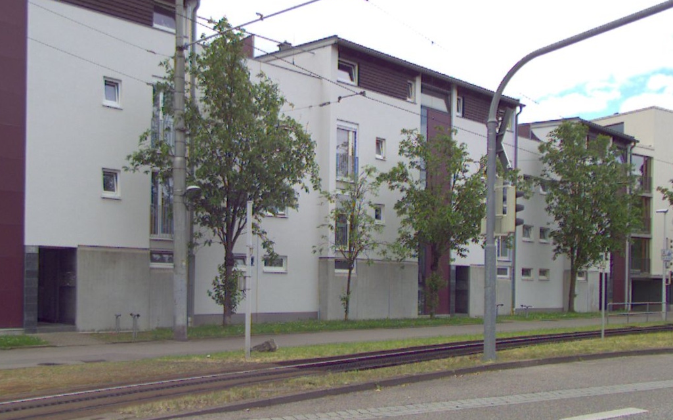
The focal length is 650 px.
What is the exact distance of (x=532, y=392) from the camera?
9206 millimetres

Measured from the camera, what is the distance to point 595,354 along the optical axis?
13809 millimetres

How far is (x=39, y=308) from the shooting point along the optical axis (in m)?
20.6

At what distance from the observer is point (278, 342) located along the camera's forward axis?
15.8m

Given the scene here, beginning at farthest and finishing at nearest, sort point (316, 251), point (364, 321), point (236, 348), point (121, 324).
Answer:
point (316, 251) > point (364, 321) > point (121, 324) > point (236, 348)

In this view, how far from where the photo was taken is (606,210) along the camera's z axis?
116ft

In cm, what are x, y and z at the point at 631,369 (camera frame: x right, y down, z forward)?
(507, 267, 1166)

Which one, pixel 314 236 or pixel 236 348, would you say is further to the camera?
pixel 314 236

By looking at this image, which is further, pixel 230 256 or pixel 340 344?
pixel 230 256

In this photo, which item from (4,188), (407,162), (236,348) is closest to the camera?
(236,348)

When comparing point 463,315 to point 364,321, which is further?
point 463,315

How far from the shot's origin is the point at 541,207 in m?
39.5

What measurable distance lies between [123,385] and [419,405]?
4.11 m

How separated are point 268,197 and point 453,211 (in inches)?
372

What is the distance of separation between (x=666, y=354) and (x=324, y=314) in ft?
45.4

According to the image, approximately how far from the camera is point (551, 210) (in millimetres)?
35957

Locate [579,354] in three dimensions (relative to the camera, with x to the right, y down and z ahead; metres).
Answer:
(4.87, 2.83, 13.55)

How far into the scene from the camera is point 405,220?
29761 mm

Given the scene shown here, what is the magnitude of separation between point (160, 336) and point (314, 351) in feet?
17.8

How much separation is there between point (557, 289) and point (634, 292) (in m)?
10.9

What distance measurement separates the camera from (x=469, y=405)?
8.03 meters

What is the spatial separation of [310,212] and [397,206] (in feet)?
11.6

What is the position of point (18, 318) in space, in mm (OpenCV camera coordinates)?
(-8998, 2908, 17241)
